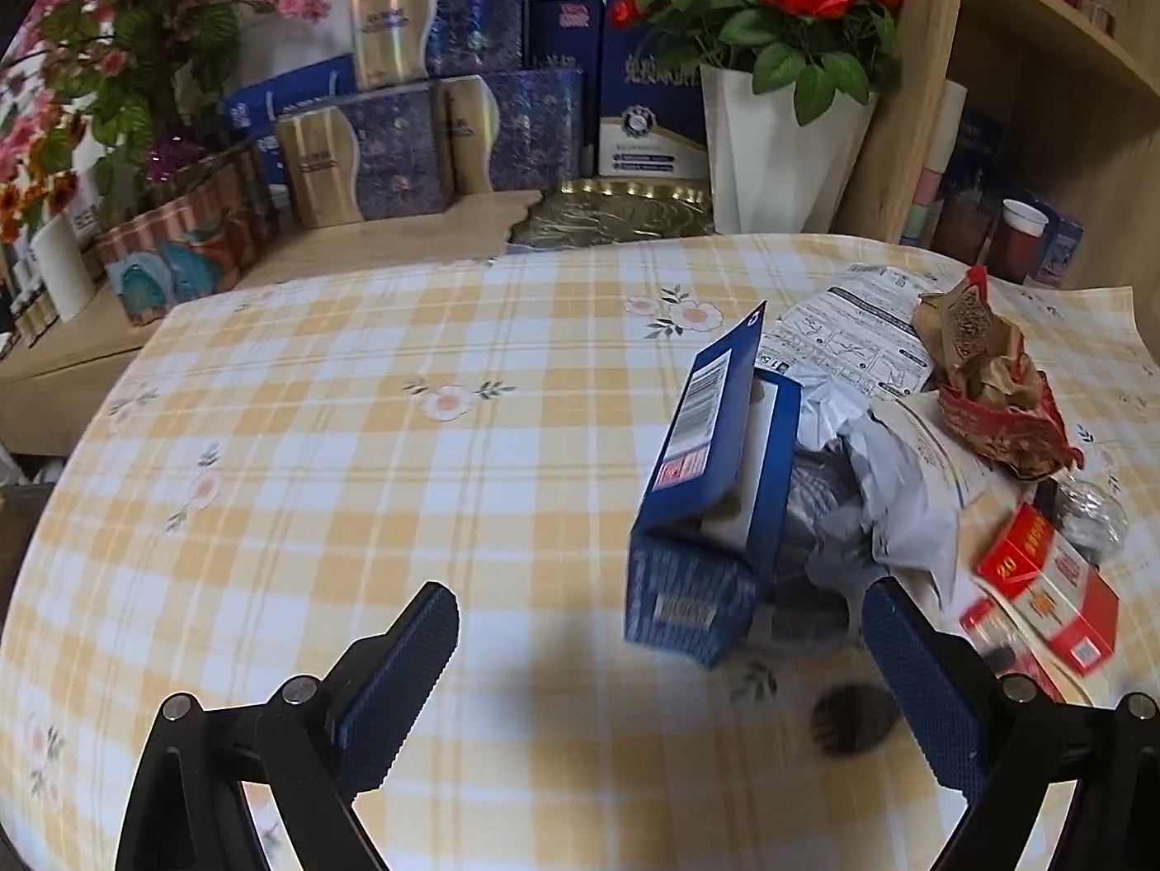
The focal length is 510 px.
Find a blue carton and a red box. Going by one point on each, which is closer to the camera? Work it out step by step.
Blue carton: pixel (703, 543), depth: about 13.0 cm
Red box: pixel (1061, 595), depth: about 16.9 cm
Compare the depths: 13.0 < 16.9
Closer: blue carton
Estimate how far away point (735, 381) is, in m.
0.146
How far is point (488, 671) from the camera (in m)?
0.174
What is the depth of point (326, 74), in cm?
44.9
